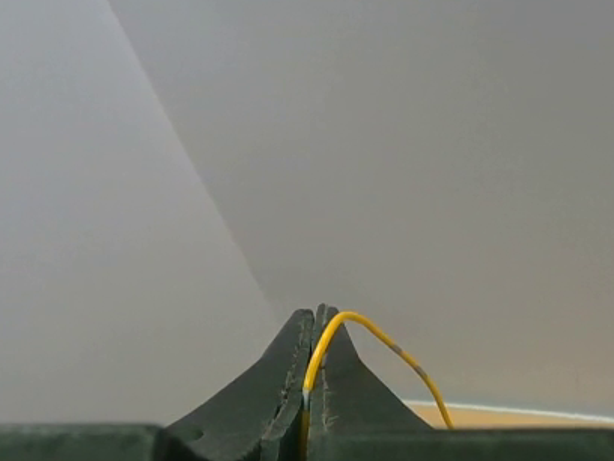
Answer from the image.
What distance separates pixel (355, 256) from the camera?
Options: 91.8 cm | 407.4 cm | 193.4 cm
91.8 cm

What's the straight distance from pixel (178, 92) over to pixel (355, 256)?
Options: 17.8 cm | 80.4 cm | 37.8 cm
37.8 cm

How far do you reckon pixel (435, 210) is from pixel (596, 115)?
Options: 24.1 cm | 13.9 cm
24.1 cm

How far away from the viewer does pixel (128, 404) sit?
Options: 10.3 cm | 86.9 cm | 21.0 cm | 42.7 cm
86.9 cm

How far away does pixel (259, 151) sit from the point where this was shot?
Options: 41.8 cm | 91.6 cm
91.6 cm

